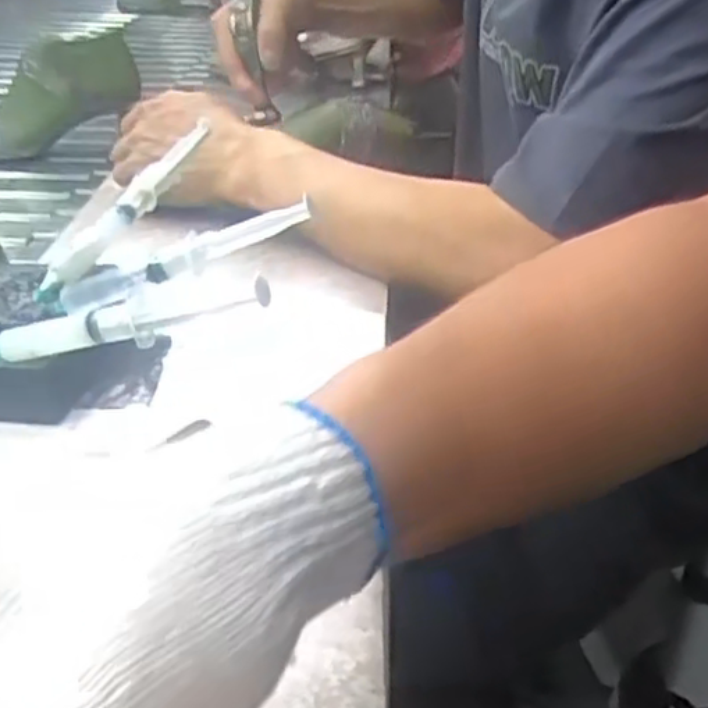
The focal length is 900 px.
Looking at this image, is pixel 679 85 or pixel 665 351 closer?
pixel 665 351

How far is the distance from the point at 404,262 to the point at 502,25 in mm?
234

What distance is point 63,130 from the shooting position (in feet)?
3.54

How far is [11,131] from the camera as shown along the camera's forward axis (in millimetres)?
1054

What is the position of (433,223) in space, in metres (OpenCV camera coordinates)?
(0.053, -0.087, 0.605)

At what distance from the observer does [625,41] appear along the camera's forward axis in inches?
22.07

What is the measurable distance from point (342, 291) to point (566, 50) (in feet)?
0.83

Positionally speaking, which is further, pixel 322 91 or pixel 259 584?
pixel 322 91

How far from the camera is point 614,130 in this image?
559 millimetres

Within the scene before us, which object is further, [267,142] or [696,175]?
[267,142]

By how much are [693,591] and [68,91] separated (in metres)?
0.88

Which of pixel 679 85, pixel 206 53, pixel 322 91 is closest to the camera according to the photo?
pixel 679 85

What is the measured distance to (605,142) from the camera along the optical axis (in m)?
0.56

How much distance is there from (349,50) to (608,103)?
67.7 cm

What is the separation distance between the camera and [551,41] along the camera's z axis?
683 mm

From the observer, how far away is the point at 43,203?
0.95 meters

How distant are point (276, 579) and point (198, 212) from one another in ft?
1.80

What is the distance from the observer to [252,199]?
697 mm

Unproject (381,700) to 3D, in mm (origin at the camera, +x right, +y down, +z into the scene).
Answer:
(10, 125, 321)

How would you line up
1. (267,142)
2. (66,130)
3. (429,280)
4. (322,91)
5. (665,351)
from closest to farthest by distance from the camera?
(665,351), (429,280), (267,142), (66,130), (322,91)

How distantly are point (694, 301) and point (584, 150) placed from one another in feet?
0.83

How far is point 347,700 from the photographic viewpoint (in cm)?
31.9

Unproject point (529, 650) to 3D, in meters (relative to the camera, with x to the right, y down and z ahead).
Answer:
(0.142, 0.240, 0.721)
